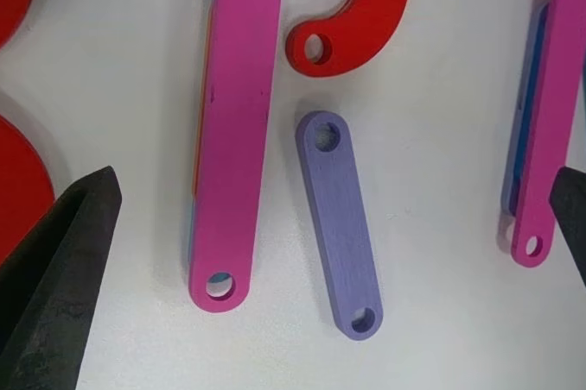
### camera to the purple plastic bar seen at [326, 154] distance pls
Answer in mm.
Approximately 189 mm.

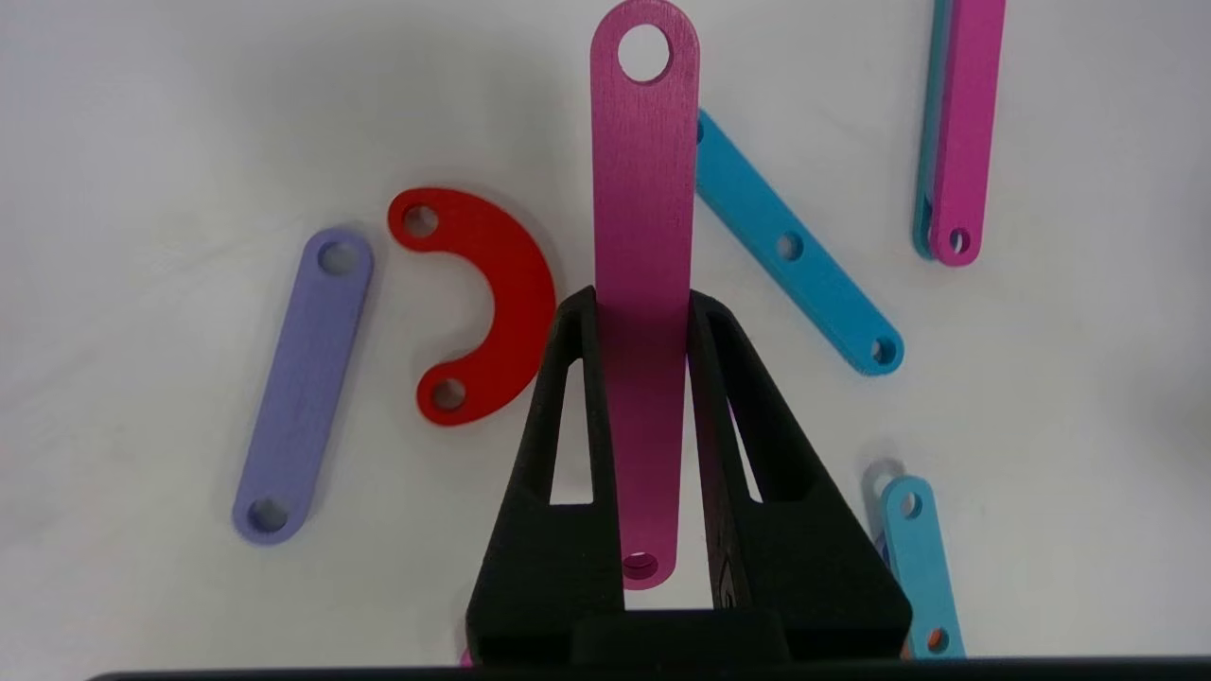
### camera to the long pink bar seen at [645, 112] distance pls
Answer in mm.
Approximately 104 mm.

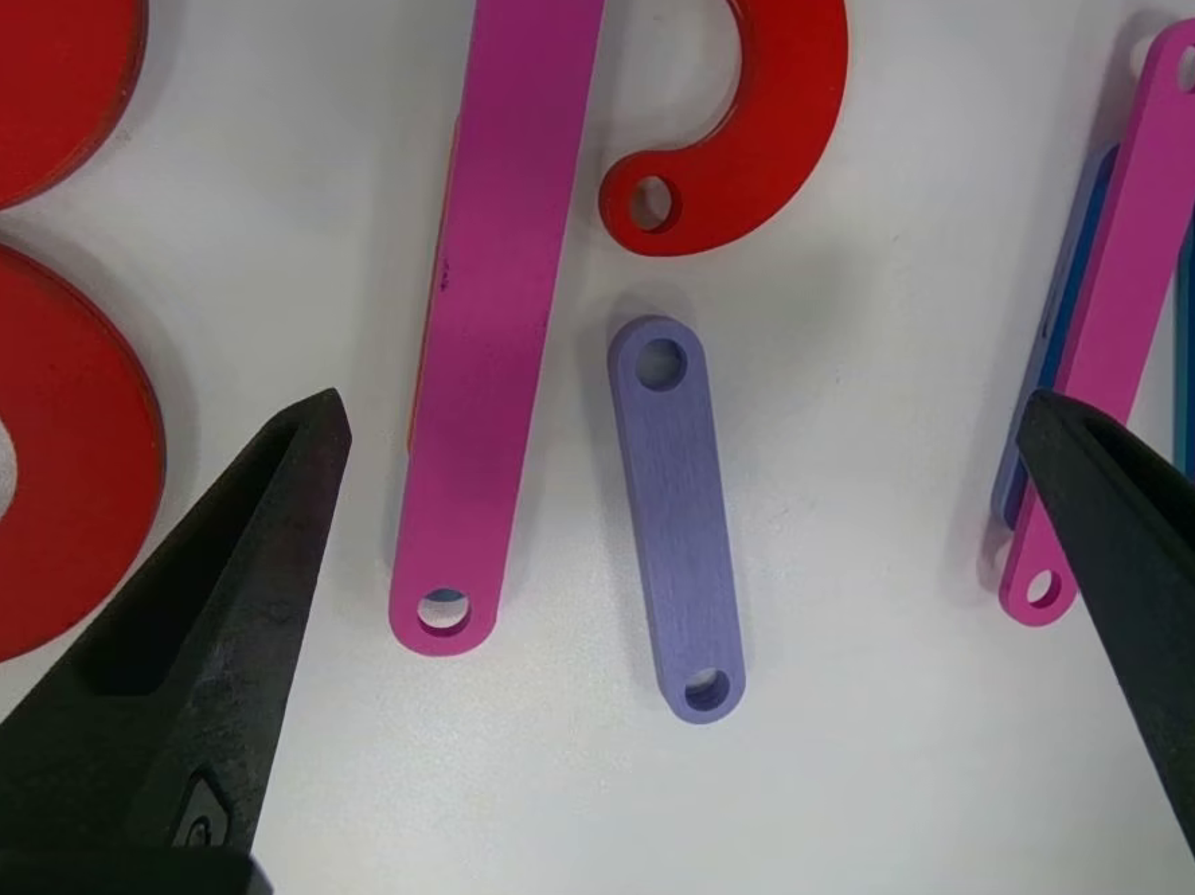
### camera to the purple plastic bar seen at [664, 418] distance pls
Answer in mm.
Approximately 164 mm.

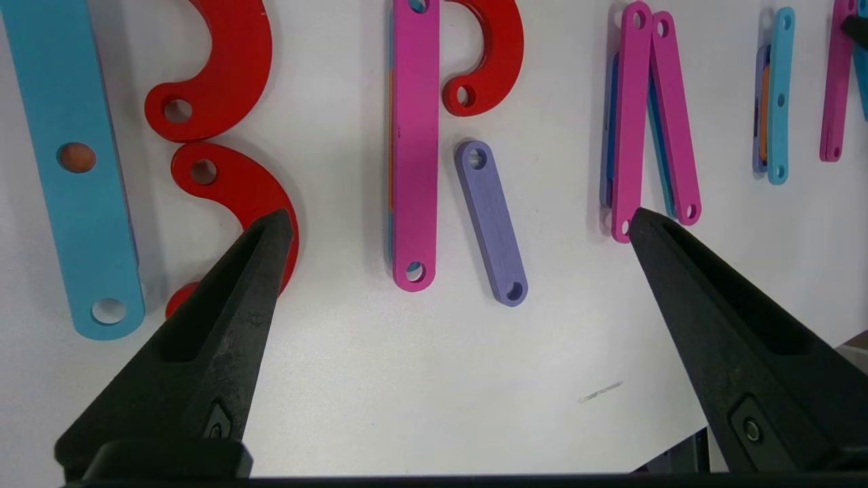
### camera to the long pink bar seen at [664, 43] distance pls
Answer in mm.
Approximately 245 mm.

